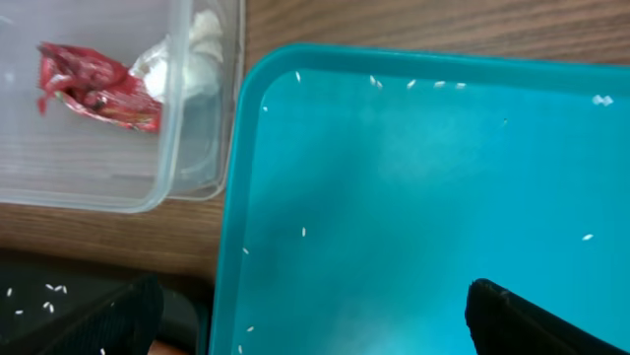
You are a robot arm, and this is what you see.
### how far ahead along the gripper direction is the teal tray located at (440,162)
The axial distance from the jaws to the teal tray located at (440,162) is 149 mm.

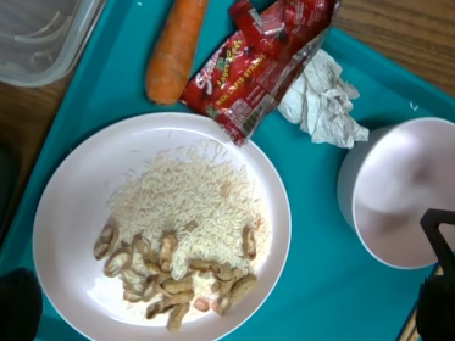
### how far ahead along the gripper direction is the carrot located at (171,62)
The axial distance from the jaws to the carrot located at (171,62) is 188 mm.

